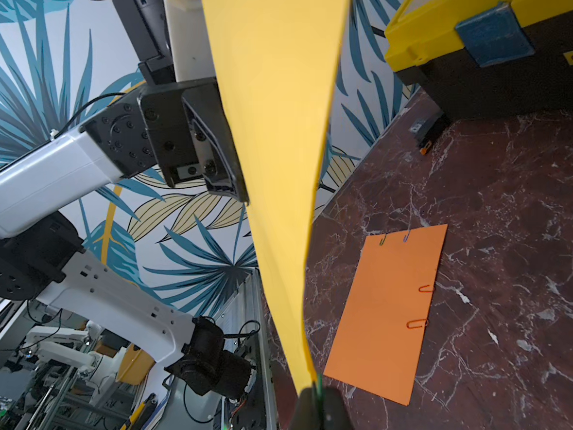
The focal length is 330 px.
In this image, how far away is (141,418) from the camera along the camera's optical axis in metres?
0.878

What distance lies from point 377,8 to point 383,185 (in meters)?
0.382

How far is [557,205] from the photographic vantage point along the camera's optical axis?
1.010ft

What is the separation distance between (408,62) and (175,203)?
569 mm

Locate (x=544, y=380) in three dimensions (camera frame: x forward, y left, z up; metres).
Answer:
(0.245, -0.209, -0.125)

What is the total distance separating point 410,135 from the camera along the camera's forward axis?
607 millimetres

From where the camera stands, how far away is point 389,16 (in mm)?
705

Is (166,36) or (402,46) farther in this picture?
(402,46)

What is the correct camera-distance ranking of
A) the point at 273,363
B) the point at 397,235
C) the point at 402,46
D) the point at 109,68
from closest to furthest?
the point at 402,46, the point at 397,235, the point at 273,363, the point at 109,68

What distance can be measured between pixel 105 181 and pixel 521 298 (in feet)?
1.359

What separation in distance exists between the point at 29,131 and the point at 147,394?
0.704m

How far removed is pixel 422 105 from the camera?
2.057 feet

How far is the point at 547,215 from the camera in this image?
31.1cm

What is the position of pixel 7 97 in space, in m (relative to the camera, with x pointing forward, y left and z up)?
(0.666, 0.516, 0.205)

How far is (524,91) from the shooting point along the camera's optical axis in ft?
1.195

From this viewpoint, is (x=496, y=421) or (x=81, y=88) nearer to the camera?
(x=496, y=421)

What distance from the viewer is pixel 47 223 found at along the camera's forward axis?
0.431m

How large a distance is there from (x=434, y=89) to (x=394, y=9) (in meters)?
0.344

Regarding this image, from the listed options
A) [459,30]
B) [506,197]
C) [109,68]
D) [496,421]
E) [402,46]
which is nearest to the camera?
[496,421]

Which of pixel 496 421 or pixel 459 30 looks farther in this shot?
pixel 459 30

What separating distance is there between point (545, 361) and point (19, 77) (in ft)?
2.899

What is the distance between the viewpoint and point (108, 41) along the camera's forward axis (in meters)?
0.654

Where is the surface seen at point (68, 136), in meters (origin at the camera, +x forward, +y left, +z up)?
(0.321, 0.197, 0.066)
